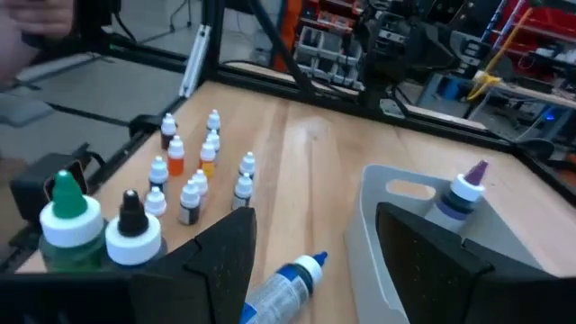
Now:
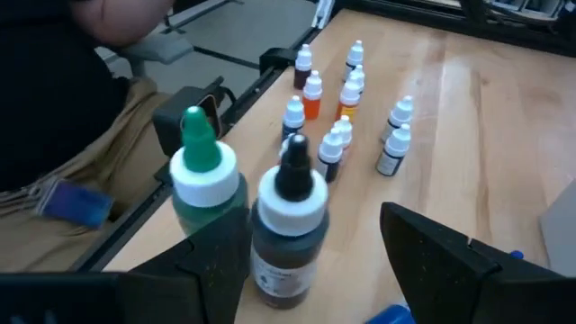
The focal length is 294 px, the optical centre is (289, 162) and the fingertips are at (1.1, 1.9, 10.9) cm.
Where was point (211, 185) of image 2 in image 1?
[80, 227]
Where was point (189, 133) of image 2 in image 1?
[60, 189]
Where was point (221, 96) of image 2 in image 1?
[88, 160]
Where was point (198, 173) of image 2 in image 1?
[67, 219]
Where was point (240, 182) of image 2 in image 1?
[104, 224]
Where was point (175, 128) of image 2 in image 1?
[39, 191]
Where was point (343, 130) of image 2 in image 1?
[198, 181]
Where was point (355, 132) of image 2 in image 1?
[214, 183]
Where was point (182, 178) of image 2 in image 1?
[52, 224]
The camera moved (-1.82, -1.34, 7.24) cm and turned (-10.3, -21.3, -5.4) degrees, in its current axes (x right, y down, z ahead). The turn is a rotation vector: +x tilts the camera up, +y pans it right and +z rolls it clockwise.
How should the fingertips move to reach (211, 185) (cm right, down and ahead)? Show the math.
In image 1: (80, 227)
Lens distortion: small
With the camera's turn undone = (80, 227) rotated by (10.3, 21.3, 5.4) degrees = (215, 155)
Parallax in y = 155 − 185 = -30 px
Pixels from centre = 155 − 162 = -7 px
Depth = (focal length × move down − pixels from centre × move ahead) ÷ parallax = (294 × (-1.34) − (-7) × 7.24) ÷ (-30) = (-393.96 − (-50.68)) ÷ (-30) = -343.28 ÷ (-30) = 11.4 cm
Right of the camera = (x − centre x) × depth ÷ focal length = (211 − 289) × 11.4 ÷ 294 = -3.0 cm
Down from the camera = (y − centre y) × depth ÷ focal length = (185 − 162) × 11.4 ÷ 294 = 0.9 cm
From the fingertips = (right, down, depth) − fingertips = (-3.0, 0.9, 11.4) − (1.1, 1.9, 10.9) = (-4.1, -1.0, 0.5) cm
Between the fingers? maybe
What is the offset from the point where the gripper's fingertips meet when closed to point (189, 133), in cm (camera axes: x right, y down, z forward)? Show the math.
In image 1: (60, 189)
Lens distortion: small, but the parallax is too slight for a reliable depth
Depth by eye ≈ 10.9 cm
Right of the camera = (x − centre x) × depth ÷ focal length = (189 − 289) × 10.9 ÷ 294 = -3.7 cm
Down from the camera = (y − centre y) × depth ÷ focal length = (133 − 162) × 10.9 ÷ 294 = -1.1 cm
From the fingertips = (right, down, depth) − fingertips = (-3.7, -1.1, 10.9) − (1.1, 1.9, 10.9) = (-4.8, -3.0, 0.0) cm
Between the fingers? no
